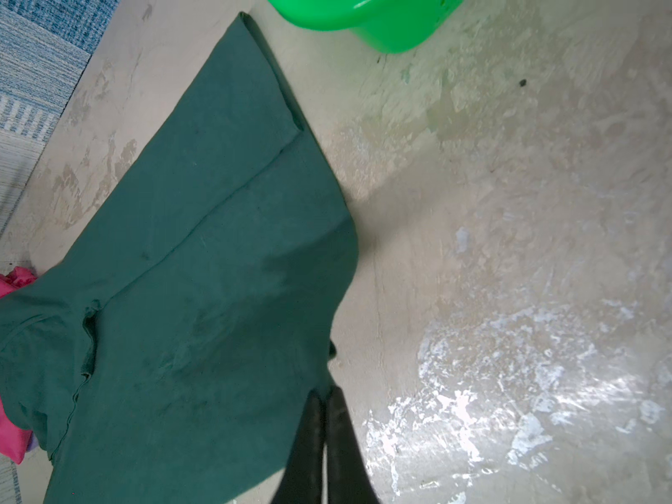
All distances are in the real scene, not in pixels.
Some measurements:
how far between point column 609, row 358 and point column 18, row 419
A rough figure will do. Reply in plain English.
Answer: Between point column 609, row 358 and point column 18, row 419, the distance is 71 centimetres.
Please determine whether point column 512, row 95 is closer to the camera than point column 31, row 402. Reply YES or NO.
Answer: YES
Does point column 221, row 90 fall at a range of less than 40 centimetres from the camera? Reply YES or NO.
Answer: YES
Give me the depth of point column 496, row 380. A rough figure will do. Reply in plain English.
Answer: Looking through the camera, point column 496, row 380 is about 18 centimetres away.
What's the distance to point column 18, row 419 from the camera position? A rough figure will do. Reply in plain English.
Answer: In this image, the depth of point column 18, row 419 is roughly 41 centimetres.
